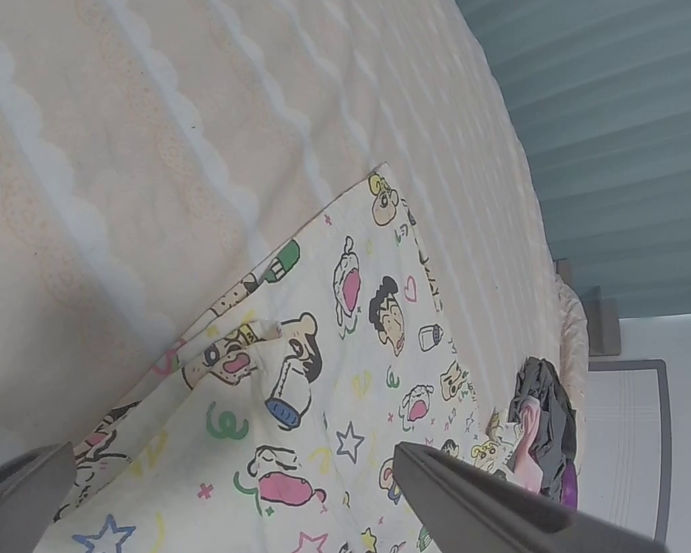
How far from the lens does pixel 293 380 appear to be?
6.70 inches

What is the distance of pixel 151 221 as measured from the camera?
136 millimetres

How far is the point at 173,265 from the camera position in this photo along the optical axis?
0.142 metres

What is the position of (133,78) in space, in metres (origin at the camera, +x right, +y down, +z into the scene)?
(-0.096, -0.099, 0.133)

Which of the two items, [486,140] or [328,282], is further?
[486,140]

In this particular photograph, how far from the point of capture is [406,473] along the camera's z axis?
91 millimetres

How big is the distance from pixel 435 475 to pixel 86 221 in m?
0.146

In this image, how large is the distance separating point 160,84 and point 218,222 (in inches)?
3.12

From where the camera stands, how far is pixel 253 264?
0.590 feet

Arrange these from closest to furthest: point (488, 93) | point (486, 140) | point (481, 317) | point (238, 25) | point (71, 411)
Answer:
point (71, 411), point (238, 25), point (481, 317), point (486, 140), point (488, 93)

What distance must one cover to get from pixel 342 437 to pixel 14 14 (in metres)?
0.297

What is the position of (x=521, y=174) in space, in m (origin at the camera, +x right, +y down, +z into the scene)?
(0.511, -0.280, 0.975)

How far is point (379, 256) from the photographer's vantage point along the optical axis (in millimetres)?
272

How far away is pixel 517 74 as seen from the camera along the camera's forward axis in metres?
1.221

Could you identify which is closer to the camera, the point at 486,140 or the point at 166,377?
the point at 166,377

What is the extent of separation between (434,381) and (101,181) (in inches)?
12.53

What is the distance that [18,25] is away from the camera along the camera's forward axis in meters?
0.087

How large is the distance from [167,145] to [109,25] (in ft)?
0.245

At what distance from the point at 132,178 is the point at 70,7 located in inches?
3.92

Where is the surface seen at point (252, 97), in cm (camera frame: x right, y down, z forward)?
(-5.1, -11.1, 19.5)

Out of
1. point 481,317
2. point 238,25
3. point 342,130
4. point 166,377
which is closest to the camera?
point 166,377

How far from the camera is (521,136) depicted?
1.357m

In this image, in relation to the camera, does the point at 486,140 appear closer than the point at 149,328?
No
